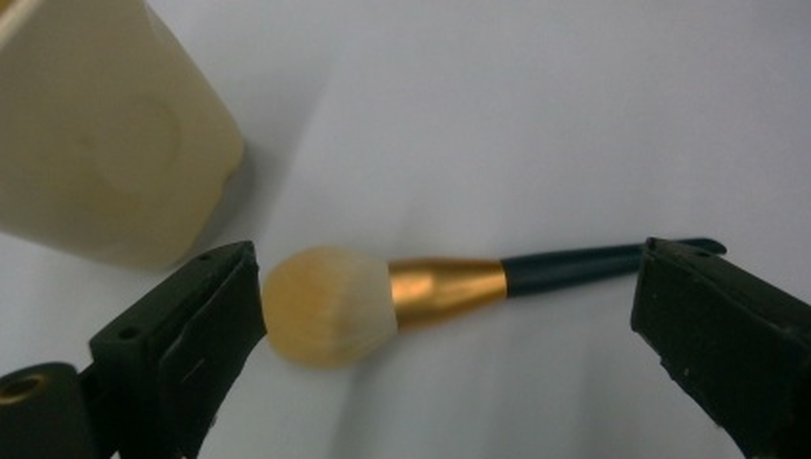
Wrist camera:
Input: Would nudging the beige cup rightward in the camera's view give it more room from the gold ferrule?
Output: No
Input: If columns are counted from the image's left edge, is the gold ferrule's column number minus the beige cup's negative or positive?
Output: Positive
